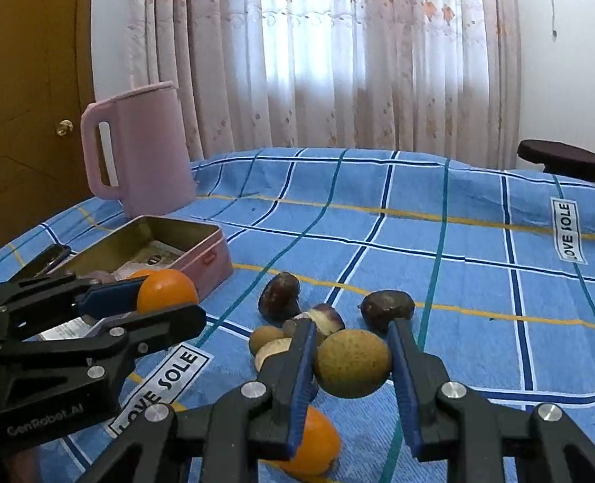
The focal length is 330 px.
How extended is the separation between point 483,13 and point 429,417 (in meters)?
2.312

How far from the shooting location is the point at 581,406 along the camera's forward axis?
0.387ft

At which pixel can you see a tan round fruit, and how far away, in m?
(352, 361), 0.099 m

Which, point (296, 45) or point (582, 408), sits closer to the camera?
point (582, 408)

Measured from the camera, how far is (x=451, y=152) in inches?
68.36

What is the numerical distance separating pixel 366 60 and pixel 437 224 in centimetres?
123.8

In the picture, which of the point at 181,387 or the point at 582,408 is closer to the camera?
the point at 582,408

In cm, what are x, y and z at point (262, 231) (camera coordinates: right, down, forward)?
(-4.3, -1.2, 39.7)

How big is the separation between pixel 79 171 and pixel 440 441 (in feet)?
4.240

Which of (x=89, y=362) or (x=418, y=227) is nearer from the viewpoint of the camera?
(x=89, y=362)

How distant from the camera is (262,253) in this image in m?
0.349

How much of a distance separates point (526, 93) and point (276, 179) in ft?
7.800

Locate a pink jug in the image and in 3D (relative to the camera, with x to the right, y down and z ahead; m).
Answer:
(138, 142), at (-0.262, -0.156, 0.462)

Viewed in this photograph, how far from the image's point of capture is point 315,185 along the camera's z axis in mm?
462

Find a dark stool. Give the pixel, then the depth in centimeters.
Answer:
(560, 155), 136.4 centimeters

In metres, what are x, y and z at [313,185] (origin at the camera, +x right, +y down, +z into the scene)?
(0.023, -0.080, 0.463)

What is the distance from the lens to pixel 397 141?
4.827 ft

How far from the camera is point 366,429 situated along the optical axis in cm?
15.4

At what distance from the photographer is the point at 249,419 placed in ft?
0.230

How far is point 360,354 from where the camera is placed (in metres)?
0.100
